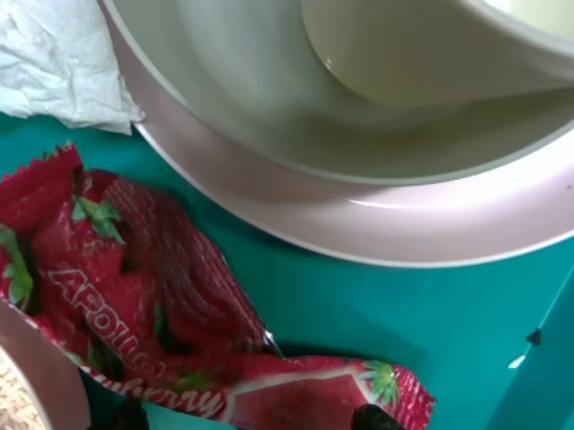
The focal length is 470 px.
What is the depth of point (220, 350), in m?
0.12
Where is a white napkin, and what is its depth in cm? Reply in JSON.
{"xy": [12, 56], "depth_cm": 10.0}
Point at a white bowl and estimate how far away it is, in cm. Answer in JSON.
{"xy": [223, 49], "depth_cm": 12.6}
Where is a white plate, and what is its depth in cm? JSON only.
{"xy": [482, 217], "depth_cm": 12.7}
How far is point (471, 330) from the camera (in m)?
0.14
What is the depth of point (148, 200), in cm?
11.9
